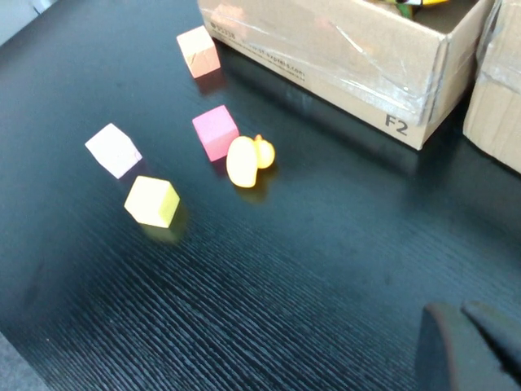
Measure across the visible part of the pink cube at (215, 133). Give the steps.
Actual size ≈ 3.9 cm
Edge pixels: (200, 141), (235, 124)
Size in pixels = √((235 - 200)² + (141 - 124)²) = 39 px
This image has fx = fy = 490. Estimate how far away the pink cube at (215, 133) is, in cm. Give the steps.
Depth = focal length × actual size / size in pixels = 490 × 3.9 / 39 = 49.0 cm
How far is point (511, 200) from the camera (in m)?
0.449
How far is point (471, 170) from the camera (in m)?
0.469
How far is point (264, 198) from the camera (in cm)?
48.4
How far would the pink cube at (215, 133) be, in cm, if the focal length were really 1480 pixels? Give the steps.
Depth = focal length × actual size / size in pixels = 1480 × 3.9 / 39 = 148.0 cm
